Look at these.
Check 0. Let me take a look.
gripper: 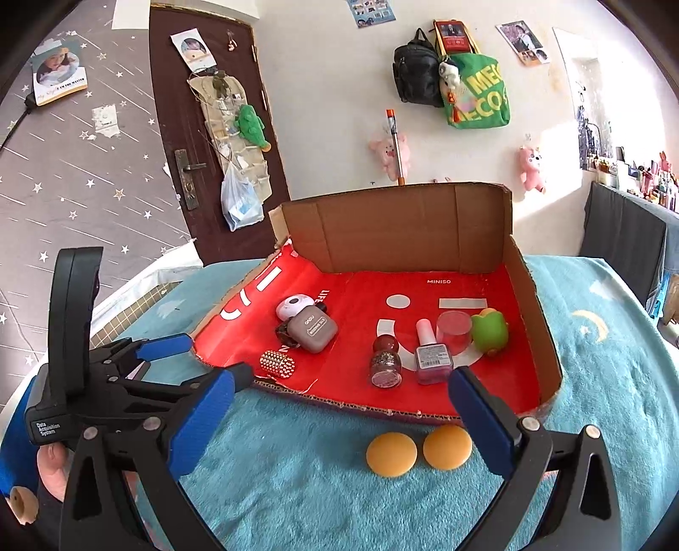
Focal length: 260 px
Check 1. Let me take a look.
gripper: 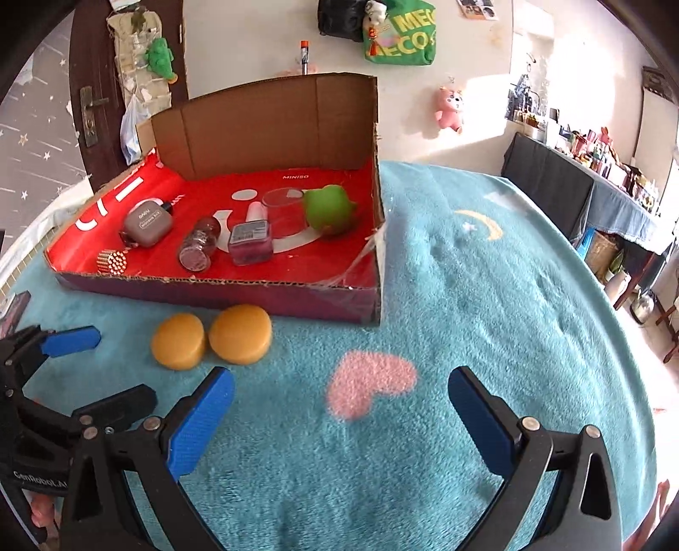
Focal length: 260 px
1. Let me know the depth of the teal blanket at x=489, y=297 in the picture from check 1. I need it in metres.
It's about 0.175 meters away.
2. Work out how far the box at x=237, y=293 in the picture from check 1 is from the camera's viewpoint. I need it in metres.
0.136 meters or so.
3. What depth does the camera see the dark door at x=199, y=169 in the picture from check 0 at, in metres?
Around 0.884 meters.
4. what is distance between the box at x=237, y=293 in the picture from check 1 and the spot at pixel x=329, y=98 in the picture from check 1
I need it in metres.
About 0.277 meters.
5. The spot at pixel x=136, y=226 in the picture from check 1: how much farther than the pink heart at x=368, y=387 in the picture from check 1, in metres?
About 0.070 meters.
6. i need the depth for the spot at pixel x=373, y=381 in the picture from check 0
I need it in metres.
The depth is 0.229 meters.
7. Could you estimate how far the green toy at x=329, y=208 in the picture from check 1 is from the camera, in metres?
Looks like 0.202 meters.
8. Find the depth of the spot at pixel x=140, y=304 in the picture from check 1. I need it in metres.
Somewhere near 0.170 meters.
